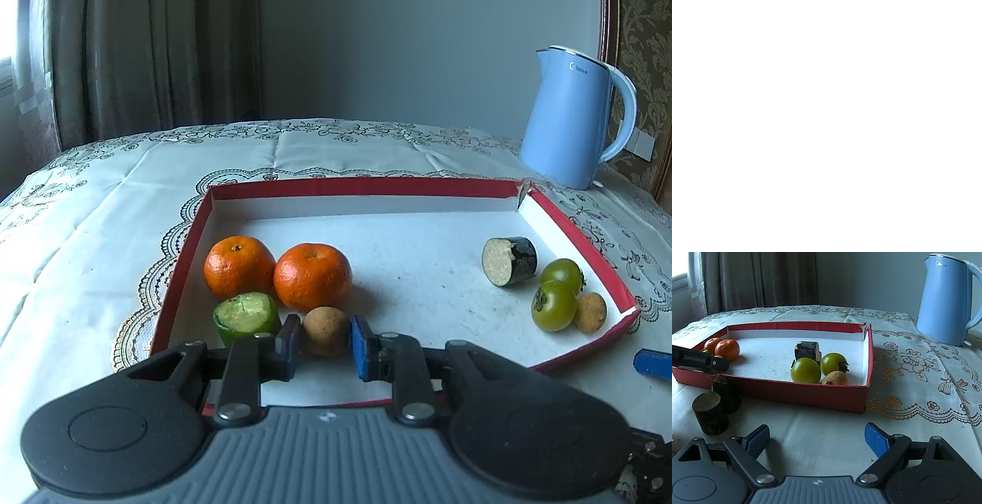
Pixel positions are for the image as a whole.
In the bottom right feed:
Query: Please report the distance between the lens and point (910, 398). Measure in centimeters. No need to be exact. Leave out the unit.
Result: 20
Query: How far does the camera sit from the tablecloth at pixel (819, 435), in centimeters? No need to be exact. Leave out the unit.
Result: 16
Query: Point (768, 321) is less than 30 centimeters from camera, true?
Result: no
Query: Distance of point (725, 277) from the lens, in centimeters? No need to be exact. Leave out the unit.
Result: 67
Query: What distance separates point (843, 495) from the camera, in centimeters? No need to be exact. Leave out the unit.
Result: 5
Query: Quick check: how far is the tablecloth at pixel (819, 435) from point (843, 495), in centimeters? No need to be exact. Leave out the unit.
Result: 11
